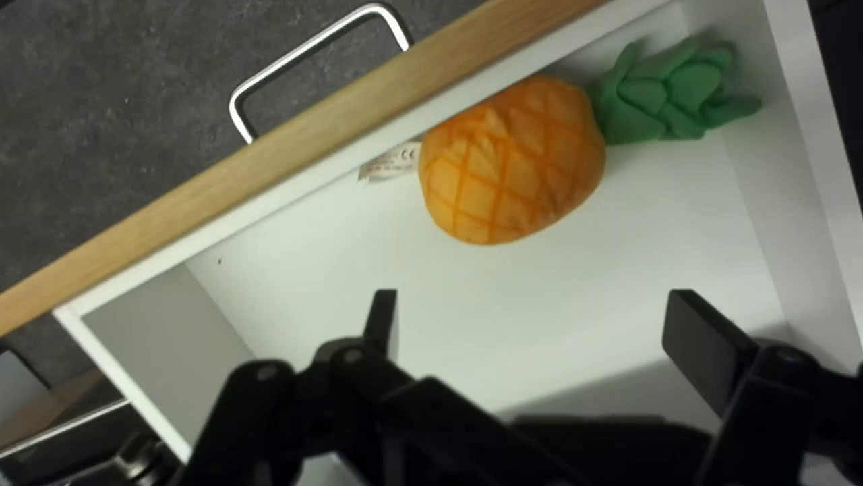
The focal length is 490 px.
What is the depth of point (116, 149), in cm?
119.8
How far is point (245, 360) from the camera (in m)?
0.390
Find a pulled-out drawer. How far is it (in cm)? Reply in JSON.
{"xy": [303, 276], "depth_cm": 36.6}
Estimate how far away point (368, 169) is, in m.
0.292
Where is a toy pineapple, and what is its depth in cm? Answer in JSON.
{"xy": [514, 162], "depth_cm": 23.4}
